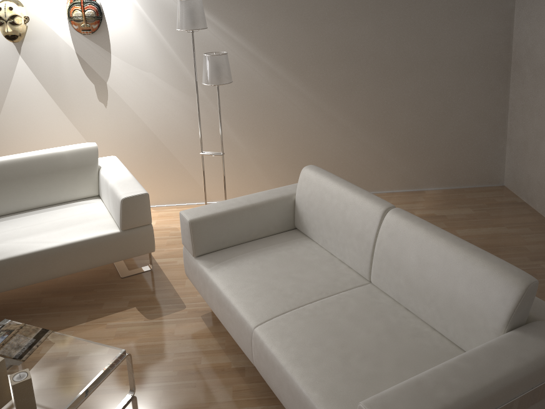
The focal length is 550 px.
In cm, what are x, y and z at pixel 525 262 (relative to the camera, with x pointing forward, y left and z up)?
(348, -156, -35)

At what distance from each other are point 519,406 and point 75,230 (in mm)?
2447

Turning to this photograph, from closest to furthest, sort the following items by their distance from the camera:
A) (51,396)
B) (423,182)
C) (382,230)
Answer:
(51,396) → (382,230) → (423,182)

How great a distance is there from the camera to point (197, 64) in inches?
161

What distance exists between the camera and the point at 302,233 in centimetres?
310

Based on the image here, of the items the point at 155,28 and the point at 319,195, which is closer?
the point at 319,195

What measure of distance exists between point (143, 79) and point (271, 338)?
8.41 feet

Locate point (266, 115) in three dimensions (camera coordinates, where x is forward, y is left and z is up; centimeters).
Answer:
(429, 5, 70)

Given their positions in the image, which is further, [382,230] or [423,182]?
[423,182]

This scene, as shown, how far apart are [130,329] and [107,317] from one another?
19cm

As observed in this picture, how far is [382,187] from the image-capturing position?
458 centimetres

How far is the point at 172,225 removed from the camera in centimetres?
419

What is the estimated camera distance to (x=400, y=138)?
4422 mm

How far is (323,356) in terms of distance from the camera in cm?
215

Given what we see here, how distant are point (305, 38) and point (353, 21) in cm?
39

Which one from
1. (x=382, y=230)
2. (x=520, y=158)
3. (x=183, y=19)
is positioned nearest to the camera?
(x=382, y=230)

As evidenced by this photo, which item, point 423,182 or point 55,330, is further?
point 423,182

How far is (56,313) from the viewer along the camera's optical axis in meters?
3.20

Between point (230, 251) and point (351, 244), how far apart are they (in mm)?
651

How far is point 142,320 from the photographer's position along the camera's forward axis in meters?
3.11

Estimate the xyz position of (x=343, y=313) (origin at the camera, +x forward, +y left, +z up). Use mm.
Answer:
(2379, -294, -447)

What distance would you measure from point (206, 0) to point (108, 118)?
120 centimetres

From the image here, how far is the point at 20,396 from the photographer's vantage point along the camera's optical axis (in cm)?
213
